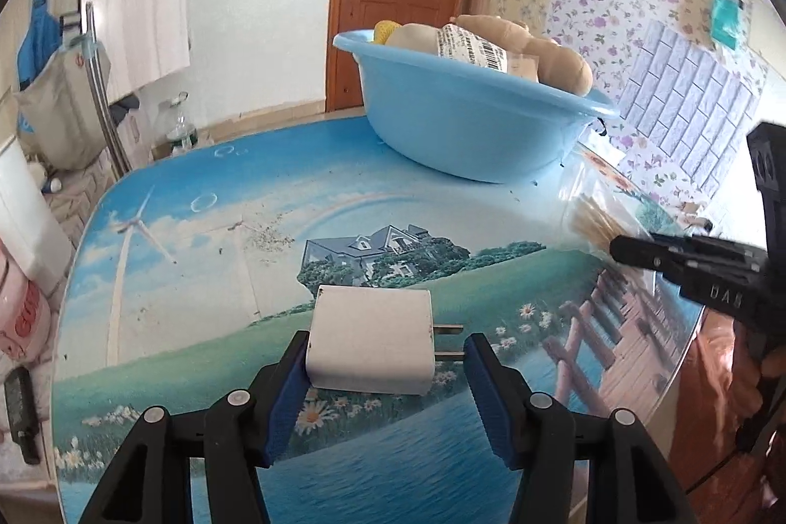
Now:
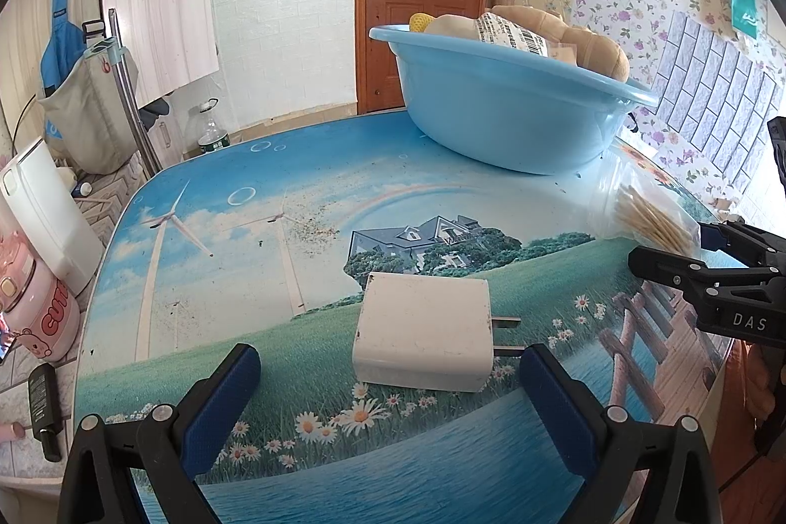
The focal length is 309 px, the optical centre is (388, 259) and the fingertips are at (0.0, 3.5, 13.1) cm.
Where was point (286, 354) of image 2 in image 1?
[242, 359]
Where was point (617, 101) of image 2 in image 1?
[576, 114]
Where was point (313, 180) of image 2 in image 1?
[271, 187]
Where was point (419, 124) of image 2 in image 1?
[378, 131]
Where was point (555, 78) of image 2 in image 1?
[510, 94]
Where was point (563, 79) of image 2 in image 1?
[518, 95]
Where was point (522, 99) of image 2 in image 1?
[477, 112]
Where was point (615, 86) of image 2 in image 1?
[571, 101]
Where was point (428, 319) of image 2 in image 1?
[372, 331]
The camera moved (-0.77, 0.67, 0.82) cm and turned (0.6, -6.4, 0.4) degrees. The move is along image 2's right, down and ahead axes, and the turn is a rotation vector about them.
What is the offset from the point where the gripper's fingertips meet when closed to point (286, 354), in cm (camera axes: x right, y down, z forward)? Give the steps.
Same point in image 1: (242, 359)
Lens distortion: too large to triangulate
Estimated depth ≈ 11.6 cm
Right of the camera ≈ -4.2 cm
Down from the camera ≈ 3.9 cm
From the fingertips = (right, down, depth) − fingertips = (-4.2, 3.9, 11.6) − (0.0, 3.5, 13.1) = (-4.2, 0.4, -1.5) cm
Between the fingers? maybe
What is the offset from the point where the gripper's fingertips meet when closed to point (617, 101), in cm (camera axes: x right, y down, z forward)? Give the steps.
Same point in image 1: (576, 114)
Lens distortion: too large to triangulate
Estimated depth ≈ 13.2 cm
Right of the camera ≈ 14.1 cm
Down from the camera ≈ -9.7 cm
From the fingertips = (right, down, depth) − fingertips = (14.1, -9.7, 13.2) − (0.0, 3.5, 13.1) = (14.1, -13.2, 0.1) cm
Between the fingers? no
